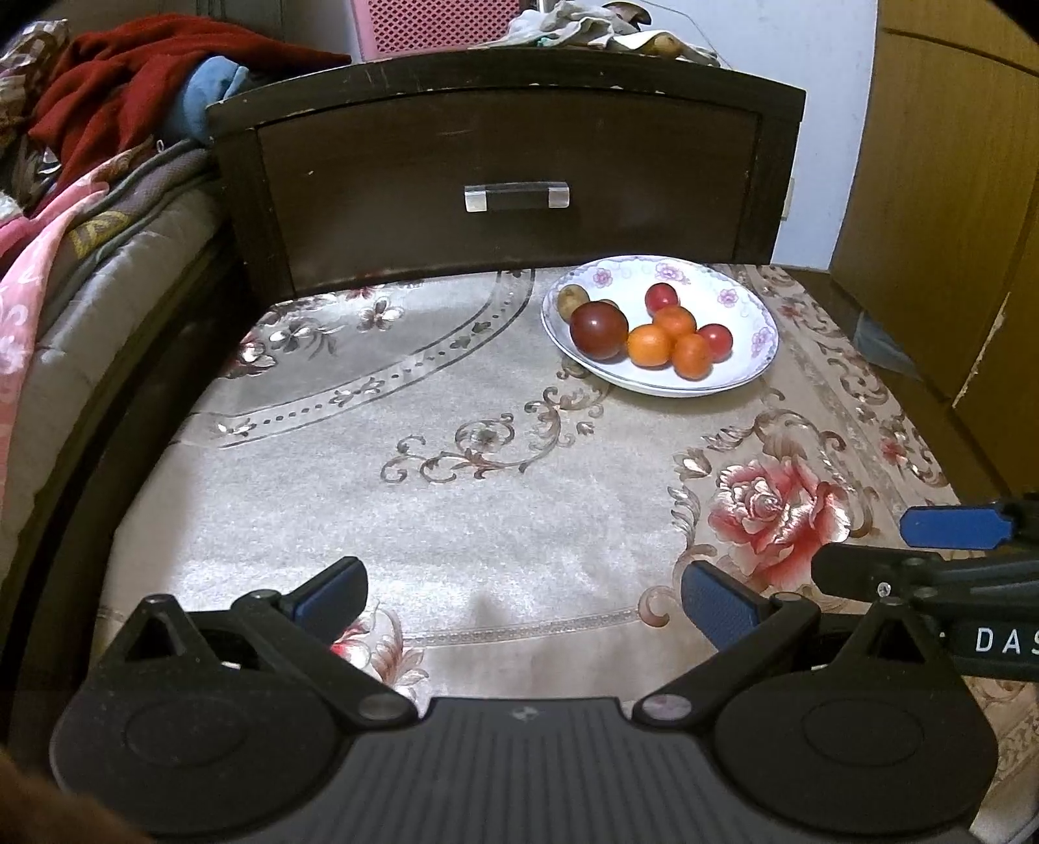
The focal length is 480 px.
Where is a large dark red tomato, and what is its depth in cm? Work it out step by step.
Position in the image: (599, 330)
Edges: (570, 335), (629, 328)
Apparent size = sqrt((629 - 570)**2 + (335 - 328)**2) = 59 px
True size ~ 4.2 cm
Distance = focal length * true size / apparent size = 480 * 4.2 / 59 = 34.2 cm
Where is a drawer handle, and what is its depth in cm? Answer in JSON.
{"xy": [515, 197], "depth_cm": 37.4}
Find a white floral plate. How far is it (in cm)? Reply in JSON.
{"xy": [747, 373], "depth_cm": 31.2}
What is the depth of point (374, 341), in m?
0.39
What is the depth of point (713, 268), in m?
0.44
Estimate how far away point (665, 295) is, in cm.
36.4
